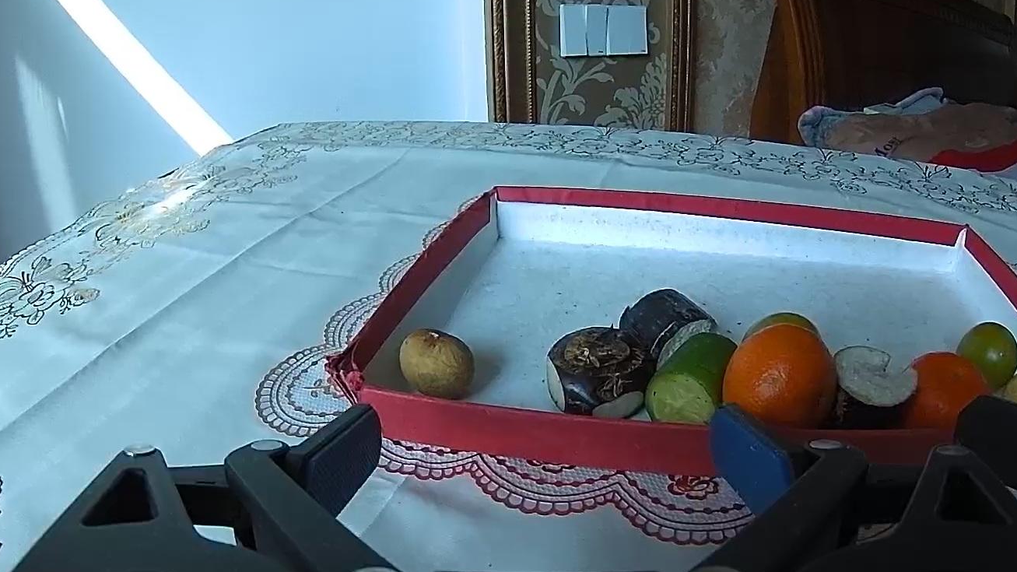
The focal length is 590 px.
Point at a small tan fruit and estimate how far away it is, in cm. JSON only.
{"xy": [438, 366], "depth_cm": 22.1}
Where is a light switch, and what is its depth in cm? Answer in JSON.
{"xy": [573, 15], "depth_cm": 90.0}
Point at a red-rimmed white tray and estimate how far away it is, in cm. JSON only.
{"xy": [524, 268], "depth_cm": 33.6}
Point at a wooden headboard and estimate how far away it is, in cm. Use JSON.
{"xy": [862, 32], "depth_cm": 117.6}
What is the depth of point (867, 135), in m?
1.001
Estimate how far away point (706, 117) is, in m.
1.185
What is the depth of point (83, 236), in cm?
40.5
